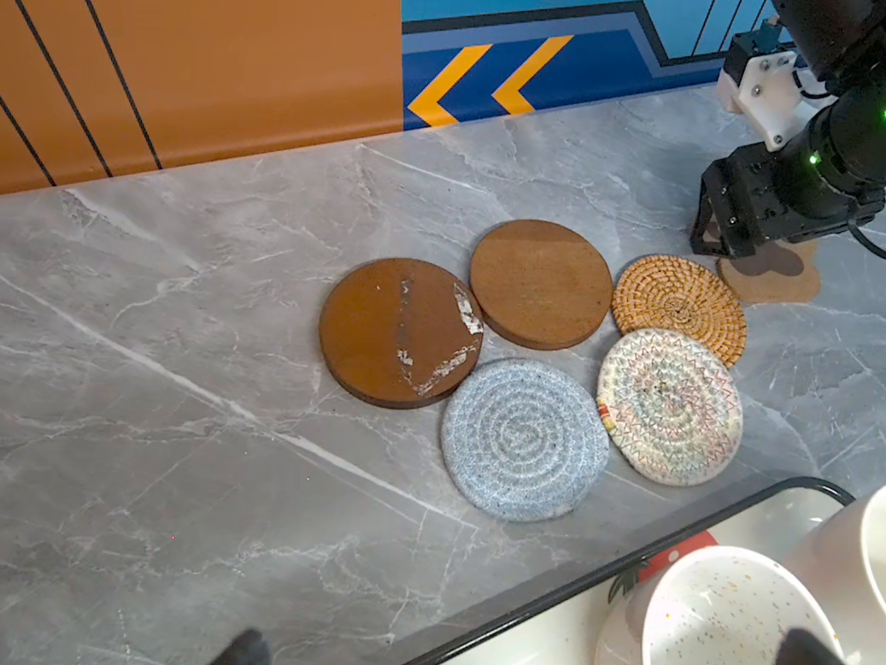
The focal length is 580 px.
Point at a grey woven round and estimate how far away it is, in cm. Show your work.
Pixel: (525, 441)
Endpoints: (455, 393), (589, 489)
Apparent size = sqrt((589 - 455)**2 + (489 - 393)**2) = 165 px
Real size ~ 10.4 cm
Depth = focal length * real size / apparent size = 580 * 10.4 / 165 = 36.6 cm
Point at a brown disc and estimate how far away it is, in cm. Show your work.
Pixel: (401, 327)
Endpoints: (319, 333), (482, 333)
Apparent size = 482 - 319 = 163 px
Real size ~ 10.7 cm
Depth = focal length * real size / apparent size = 580 * 10.7 / 163 = 38.1 cm
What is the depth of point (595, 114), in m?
0.568
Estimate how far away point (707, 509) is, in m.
0.375
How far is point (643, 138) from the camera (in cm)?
56.0
